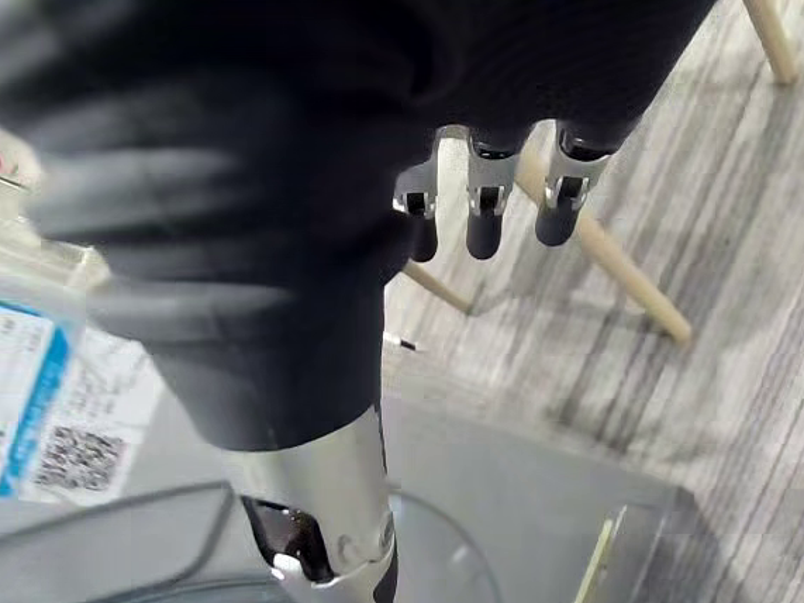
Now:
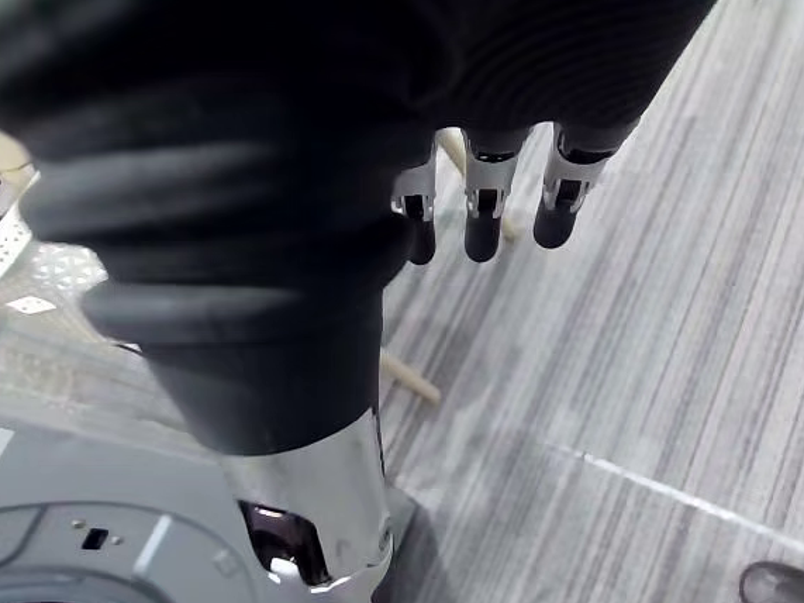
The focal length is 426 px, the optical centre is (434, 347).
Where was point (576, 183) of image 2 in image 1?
on the gripper
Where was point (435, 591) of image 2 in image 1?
out of view
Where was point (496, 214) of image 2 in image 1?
on the gripper
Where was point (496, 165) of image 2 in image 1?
on the gripper
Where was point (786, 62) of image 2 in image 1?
out of view
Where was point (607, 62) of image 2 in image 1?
on the gripper
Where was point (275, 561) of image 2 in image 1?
on the gripper
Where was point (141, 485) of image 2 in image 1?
hidden
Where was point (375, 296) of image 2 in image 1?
on the gripper
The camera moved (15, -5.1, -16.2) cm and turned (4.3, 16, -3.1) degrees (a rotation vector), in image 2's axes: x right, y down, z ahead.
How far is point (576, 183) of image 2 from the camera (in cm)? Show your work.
In image 1: it moves with the camera, so can't triangulate
Depth by eye: about 13.6 cm
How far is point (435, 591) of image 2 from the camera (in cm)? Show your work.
In image 1: out of view, so can't triangulate
Depth by eye: about 62.8 cm
